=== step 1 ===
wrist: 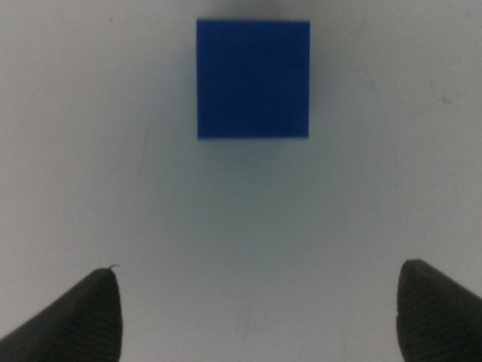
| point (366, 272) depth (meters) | 0.265 |
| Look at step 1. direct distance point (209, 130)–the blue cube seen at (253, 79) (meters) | 0.030 |
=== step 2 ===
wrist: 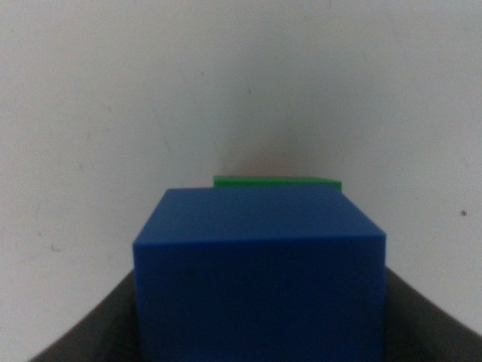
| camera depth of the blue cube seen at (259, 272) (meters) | 0.099 |
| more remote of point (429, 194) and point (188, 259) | point (429, 194) |
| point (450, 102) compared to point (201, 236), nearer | point (201, 236) |
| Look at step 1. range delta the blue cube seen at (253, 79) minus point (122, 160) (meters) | -0.050 |
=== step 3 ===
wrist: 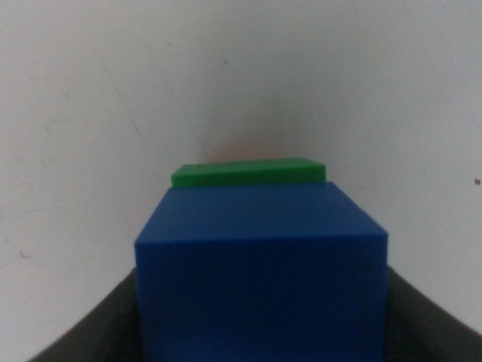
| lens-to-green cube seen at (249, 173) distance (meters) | 0.203 |
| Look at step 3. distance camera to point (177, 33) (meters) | 0.232 |
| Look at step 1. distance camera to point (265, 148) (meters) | 0.253 |
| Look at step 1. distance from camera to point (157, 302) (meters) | 0.261 |
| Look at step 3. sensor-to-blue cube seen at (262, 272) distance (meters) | 0.098 |
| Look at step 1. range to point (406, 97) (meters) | 0.252 |
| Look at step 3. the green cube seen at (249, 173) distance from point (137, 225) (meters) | 0.077 |
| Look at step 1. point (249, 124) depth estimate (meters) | 0.203 |
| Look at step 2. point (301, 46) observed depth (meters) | 0.268 |
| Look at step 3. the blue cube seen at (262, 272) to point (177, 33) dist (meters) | 0.167 |
